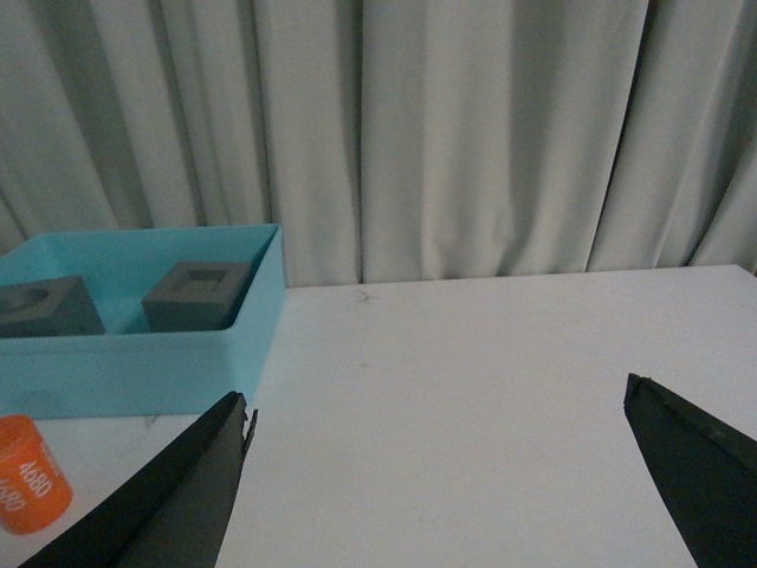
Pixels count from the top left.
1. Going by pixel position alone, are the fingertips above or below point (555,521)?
In the picture, the fingertips are above point (555,521).
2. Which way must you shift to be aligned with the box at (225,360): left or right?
Left, I think.
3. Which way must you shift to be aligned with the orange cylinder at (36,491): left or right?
Left, I think.
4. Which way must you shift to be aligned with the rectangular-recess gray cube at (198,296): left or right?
Left, I think.
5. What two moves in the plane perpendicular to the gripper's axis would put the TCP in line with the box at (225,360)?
The sideways and vertical offset from the gripper's axis to the box at (225,360) is 0.146 m left and 0.194 m down.
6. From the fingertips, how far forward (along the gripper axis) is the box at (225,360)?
0.254 m ahead.
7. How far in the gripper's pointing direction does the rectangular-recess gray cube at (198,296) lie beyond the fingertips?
It's 0.348 m.
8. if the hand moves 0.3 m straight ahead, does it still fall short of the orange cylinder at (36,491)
No.
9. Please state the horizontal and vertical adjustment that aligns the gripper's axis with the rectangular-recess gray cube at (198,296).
It's 0.200 m left and 0.184 m down in the gripper's frame.
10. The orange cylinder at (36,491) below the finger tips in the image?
Yes.
